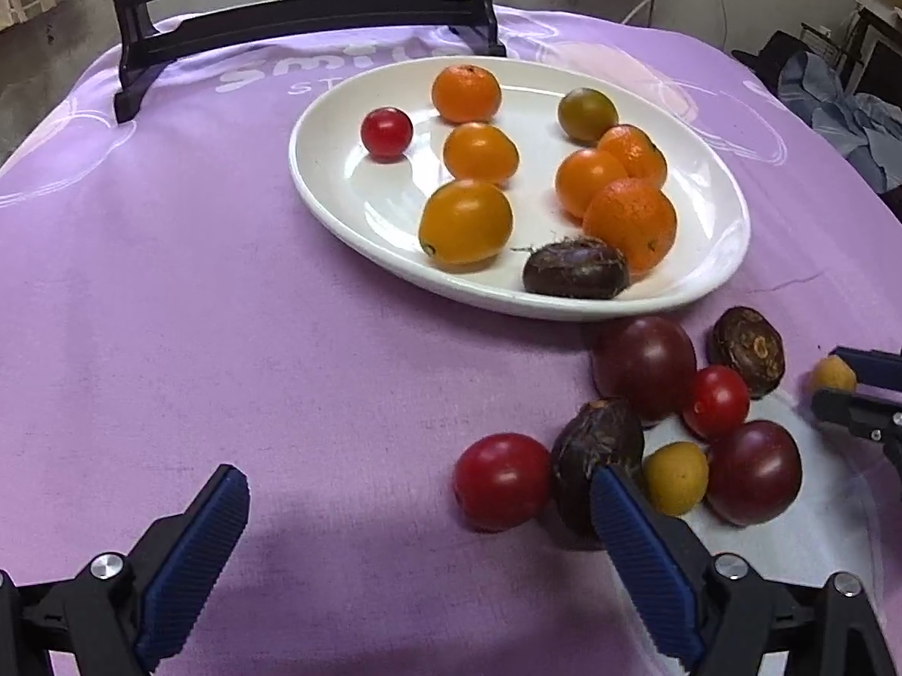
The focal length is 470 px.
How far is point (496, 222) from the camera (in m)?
0.185
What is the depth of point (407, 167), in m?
0.249
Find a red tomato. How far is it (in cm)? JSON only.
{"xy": [501, 481], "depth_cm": 12.8}
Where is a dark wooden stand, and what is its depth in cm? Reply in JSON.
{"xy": [305, 1], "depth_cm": 34.4}
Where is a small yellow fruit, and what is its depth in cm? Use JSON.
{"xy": [675, 477], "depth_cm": 13.4}
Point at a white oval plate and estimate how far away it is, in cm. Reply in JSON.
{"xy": [350, 205], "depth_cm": 22.3}
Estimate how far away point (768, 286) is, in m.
0.218
